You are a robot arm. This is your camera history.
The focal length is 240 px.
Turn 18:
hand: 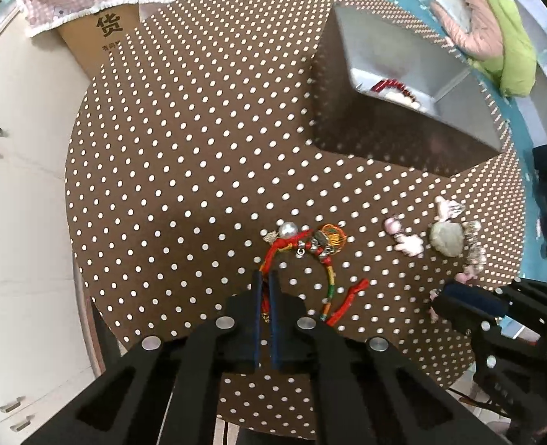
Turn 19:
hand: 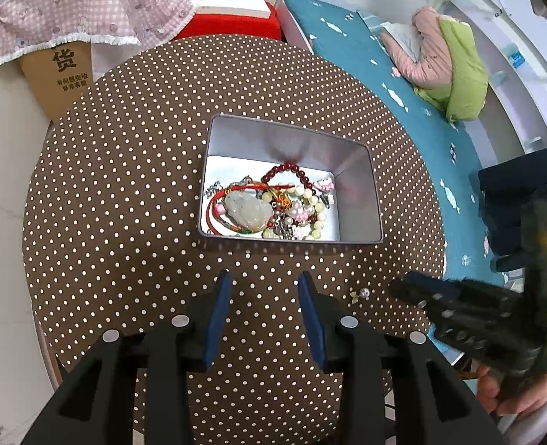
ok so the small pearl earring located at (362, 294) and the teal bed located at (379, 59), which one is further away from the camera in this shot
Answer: The teal bed.
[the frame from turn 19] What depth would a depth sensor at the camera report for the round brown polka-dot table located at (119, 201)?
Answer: 7.1in.
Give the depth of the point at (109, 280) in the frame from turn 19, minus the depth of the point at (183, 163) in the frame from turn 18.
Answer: 0.9in.
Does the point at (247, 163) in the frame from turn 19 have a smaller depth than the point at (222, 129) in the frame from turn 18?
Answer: No.
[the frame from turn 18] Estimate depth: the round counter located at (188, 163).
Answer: 5.5in.
